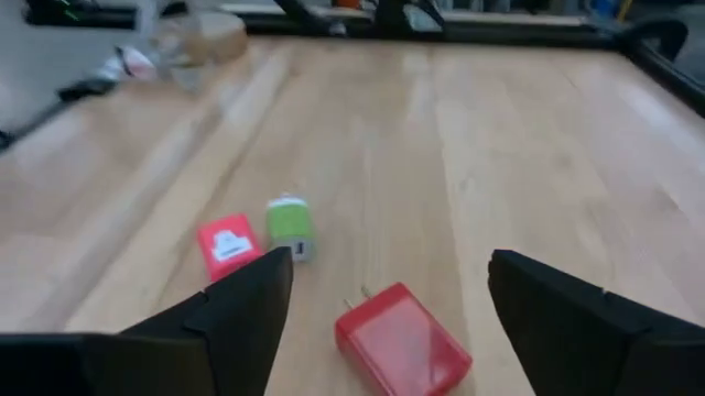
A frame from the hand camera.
Input: Looking through the back of a transparency of this image, is the small green-and-white charger block at 290,226 on the left or right of the red plug block at 412,362?
Output: Right
Input: Scanning the image like a line of Arabic text, which would you come to first, the small green-and-white charger block at 290,226 or the red plug block at 412,362?
Output: The red plug block
Input: Ranking the objects by how close they appear to the image's bottom edge, closest first, does the small green-and-white charger block at 290,226 rank above the red plug block at 412,362?
Output: No
